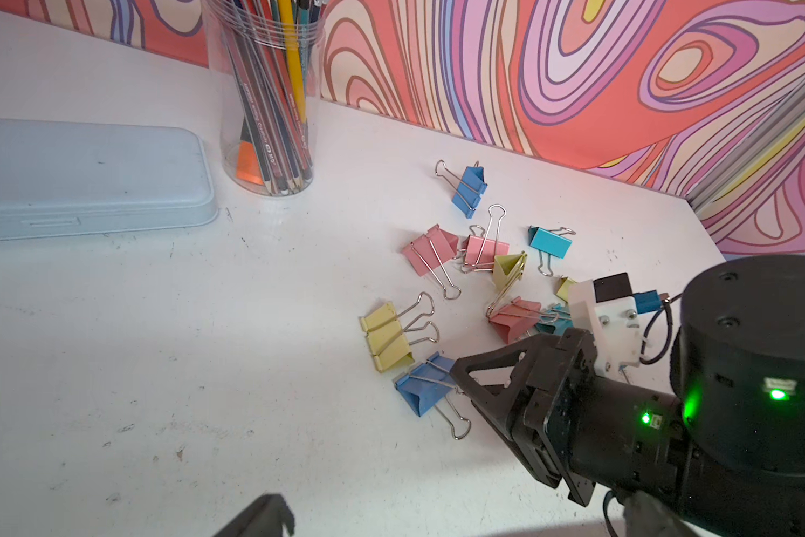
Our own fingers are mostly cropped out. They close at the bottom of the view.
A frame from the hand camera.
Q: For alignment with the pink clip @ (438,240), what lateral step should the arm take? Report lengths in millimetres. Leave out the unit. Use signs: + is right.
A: -13
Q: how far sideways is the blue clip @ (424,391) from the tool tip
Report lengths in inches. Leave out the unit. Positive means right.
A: -0.9
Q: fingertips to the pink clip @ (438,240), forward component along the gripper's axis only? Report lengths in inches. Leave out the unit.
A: 11.0
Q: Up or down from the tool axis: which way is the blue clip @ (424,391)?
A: down
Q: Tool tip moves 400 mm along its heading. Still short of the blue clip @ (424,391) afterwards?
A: Nope
